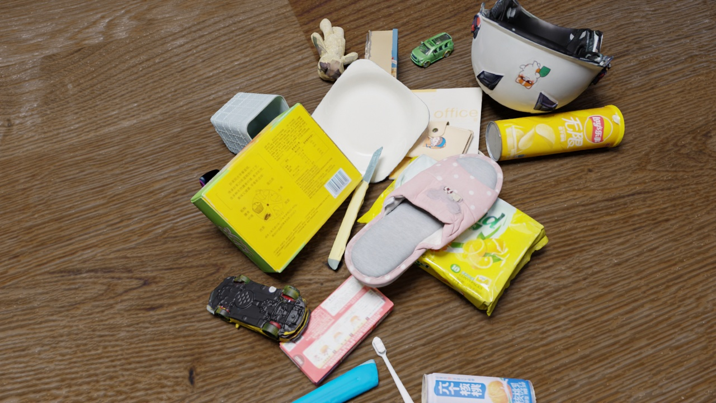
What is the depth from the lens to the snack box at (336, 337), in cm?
71.4
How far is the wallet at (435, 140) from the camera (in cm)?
86.1
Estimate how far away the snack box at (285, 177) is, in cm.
76.6
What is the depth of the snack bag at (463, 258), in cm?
76.7
